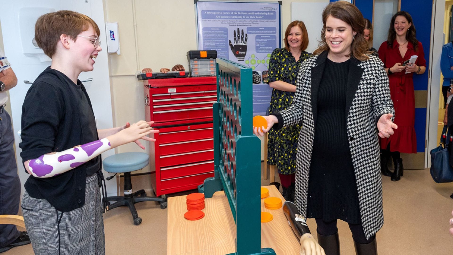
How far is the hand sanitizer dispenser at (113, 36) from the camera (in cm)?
351.8
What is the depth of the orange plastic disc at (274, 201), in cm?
158.3
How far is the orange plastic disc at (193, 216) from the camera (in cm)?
147.6
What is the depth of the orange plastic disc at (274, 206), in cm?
155.6
